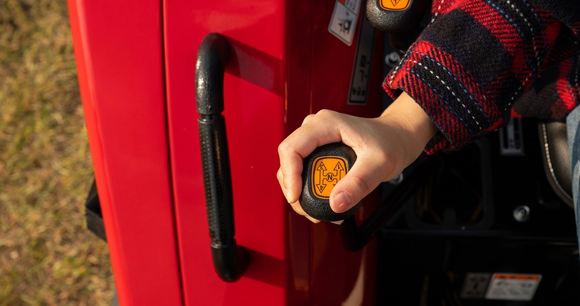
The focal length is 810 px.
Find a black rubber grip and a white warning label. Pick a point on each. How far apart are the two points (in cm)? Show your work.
Black rubber grip: pixel (216, 157), depth ≈ 82.8 cm
White warning label: pixel (512, 286), depth ≈ 119.3 cm
Offset across the image ≈ 44.8 cm
Depth offset = 119.3 − 82.8 = 36.5 cm
Straight-line distance = √(offset across the image² + depth offset²) = √(44.8² + 36.5²) = 57.8 cm
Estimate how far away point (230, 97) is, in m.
0.894
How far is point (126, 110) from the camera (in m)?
0.900
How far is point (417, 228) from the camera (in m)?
1.095
